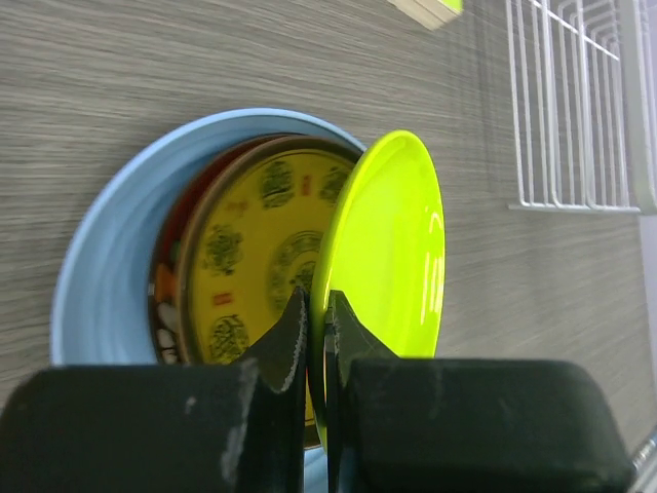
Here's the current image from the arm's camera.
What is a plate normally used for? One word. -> Eating
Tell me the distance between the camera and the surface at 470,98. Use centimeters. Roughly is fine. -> 34
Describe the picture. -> A black gripper holds a bright yellow-green plate over a light-blue dish containing patterned plates, with a white wire rack nearby on a grey wood-grain surface.
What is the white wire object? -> It is a wire rack.
